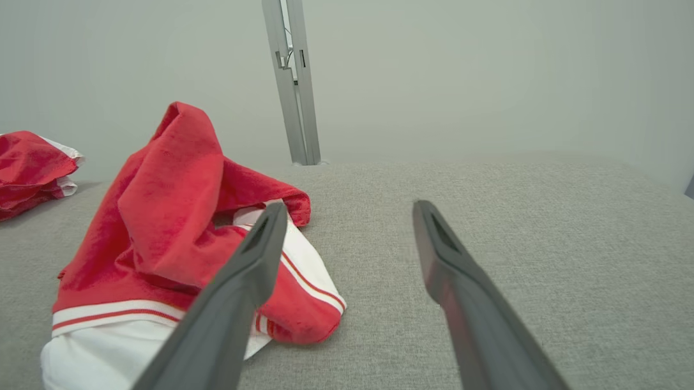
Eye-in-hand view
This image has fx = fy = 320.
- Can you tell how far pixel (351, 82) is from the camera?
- Depth: 68.9 cm.
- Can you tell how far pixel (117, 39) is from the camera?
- Depth: 65.5 cm.
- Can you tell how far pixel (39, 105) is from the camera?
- Depth: 73.6 cm.
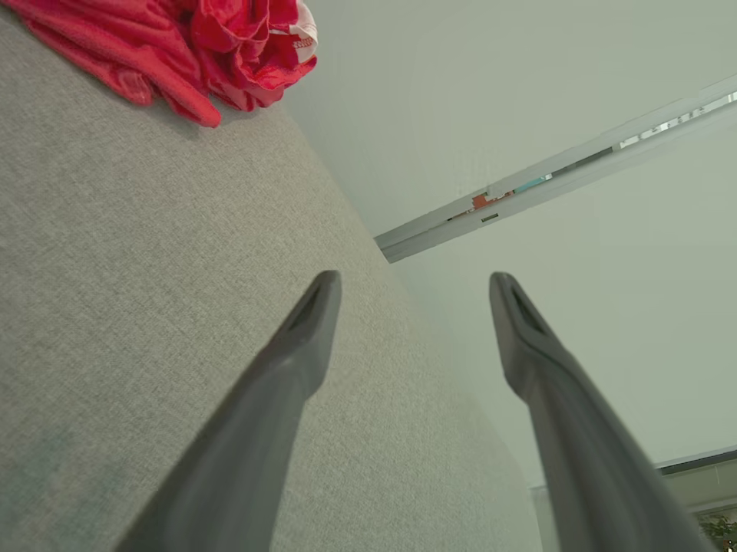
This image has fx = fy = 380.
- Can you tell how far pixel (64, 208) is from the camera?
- Depth: 17.6 cm.
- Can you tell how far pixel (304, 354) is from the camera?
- Depth: 8.0 cm.
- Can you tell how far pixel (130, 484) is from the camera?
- Depth: 16.3 cm.
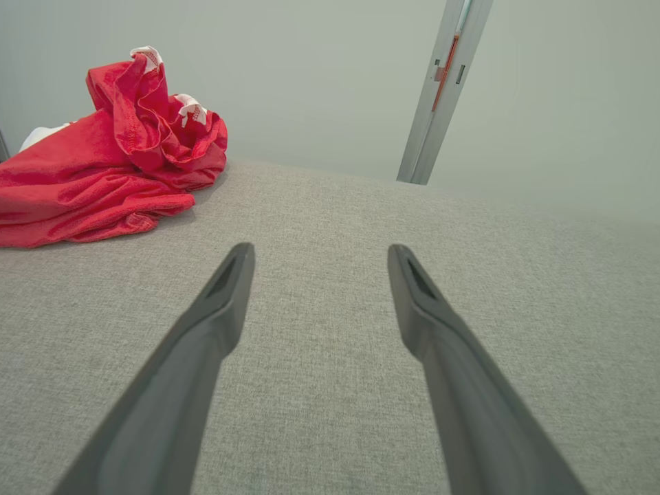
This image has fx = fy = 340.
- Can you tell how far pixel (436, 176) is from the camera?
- Depth: 78.1 cm.
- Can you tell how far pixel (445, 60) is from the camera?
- Depth: 64.2 cm.
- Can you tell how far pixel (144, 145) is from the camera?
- Depth: 28.3 cm.
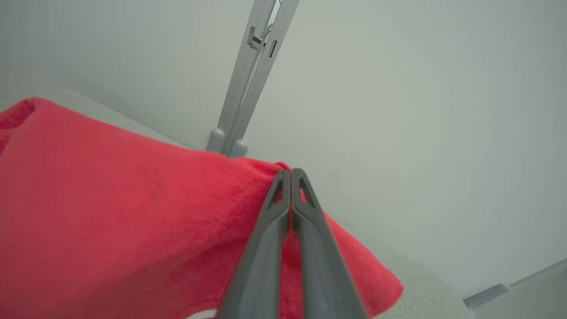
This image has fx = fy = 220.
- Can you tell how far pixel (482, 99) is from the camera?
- Depth: 43.3 cm.
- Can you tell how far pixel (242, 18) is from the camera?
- Depth: 44.4 cm.
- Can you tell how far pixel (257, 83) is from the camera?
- Depth: 50.9 cm.
